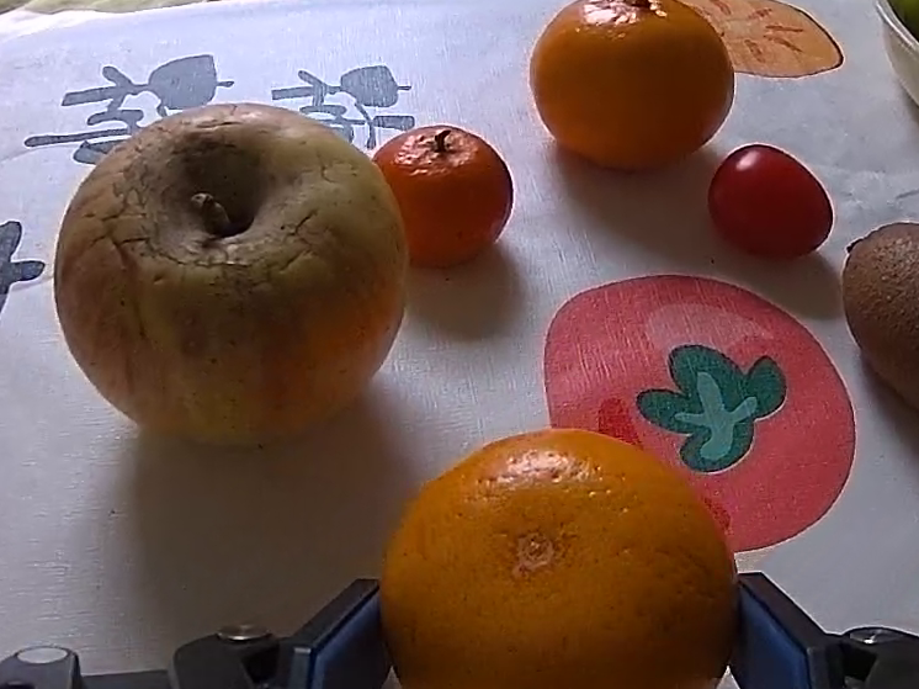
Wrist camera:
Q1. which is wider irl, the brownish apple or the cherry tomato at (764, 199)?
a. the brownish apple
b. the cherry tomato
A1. a

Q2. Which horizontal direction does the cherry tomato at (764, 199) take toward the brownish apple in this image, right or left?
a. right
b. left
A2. b

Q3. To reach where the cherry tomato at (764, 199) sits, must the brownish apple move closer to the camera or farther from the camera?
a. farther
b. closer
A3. a

